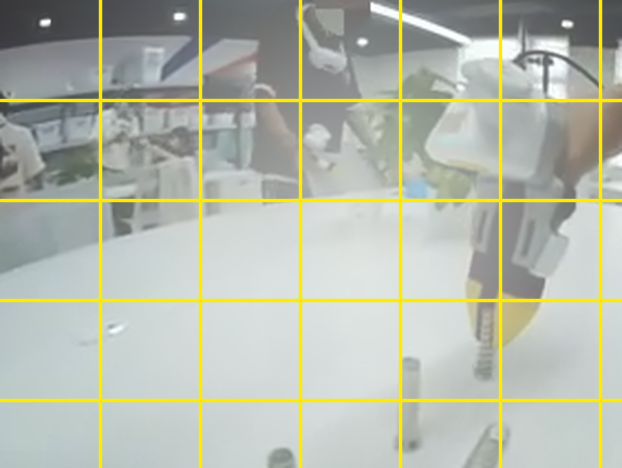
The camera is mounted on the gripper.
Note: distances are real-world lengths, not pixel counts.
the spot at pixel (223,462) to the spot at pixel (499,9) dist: 214.9 inches
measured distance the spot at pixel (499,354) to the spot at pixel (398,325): 4.3 inches
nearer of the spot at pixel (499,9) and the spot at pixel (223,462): the spot at pixel (223,462)
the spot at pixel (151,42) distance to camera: 183.1 inches
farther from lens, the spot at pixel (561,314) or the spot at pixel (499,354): the spot at pixel (561,314)
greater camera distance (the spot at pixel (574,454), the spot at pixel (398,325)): the spot at pixel (398,325)
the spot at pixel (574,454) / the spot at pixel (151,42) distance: 211.1 inches
